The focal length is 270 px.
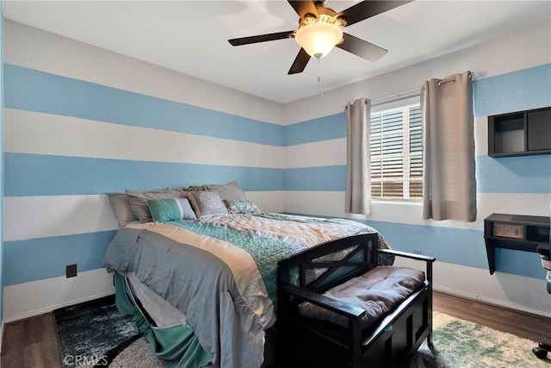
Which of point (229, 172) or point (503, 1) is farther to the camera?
point (229, 172)

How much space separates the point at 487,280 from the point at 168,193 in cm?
330

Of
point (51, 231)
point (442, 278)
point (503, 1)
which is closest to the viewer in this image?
point (503, 1)

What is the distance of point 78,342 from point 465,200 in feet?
11.4

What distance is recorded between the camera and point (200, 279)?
1415 millimetres

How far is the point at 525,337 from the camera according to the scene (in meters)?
1.98

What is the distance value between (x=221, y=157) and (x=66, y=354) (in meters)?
2.52

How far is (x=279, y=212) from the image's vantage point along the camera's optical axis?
449 centimetres

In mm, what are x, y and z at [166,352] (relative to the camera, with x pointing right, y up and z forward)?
(-675, -1041, 1654)

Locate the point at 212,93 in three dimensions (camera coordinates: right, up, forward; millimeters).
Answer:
(-856, 1223, 3611)

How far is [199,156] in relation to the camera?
11.3 ft

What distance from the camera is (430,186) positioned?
112 inches

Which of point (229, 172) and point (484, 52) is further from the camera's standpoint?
point (229, 172)

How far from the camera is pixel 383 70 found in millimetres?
3236

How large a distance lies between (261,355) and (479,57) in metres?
3.22

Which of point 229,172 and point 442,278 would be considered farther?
point 229,172

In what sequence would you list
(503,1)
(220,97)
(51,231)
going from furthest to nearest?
(220,97), (51,231), (503,1)

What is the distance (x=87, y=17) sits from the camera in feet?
7.32

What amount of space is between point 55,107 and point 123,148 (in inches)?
25.4

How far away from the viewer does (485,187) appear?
258cm

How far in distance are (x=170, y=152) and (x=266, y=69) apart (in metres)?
1.53

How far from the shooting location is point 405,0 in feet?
4.71

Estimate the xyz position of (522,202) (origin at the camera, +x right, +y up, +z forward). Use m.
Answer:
(2.21, -0.16, 2.39)
